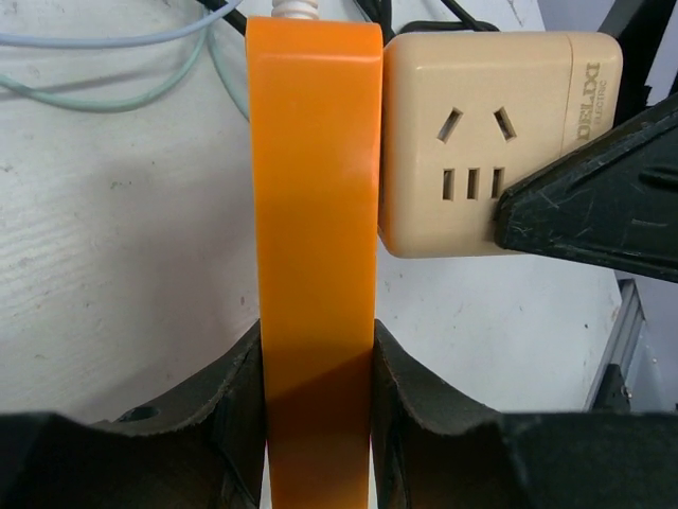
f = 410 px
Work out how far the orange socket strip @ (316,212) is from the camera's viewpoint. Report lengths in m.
Roughly 0.100 m

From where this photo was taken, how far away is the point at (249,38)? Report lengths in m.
Roughly 0.088 m

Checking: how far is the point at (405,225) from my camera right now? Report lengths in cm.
Roughly 10.5 cm

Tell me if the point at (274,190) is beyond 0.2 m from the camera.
No

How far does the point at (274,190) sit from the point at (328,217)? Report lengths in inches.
Roughly 0.6 in

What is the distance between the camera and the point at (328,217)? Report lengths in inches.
Roughly 4.0 in

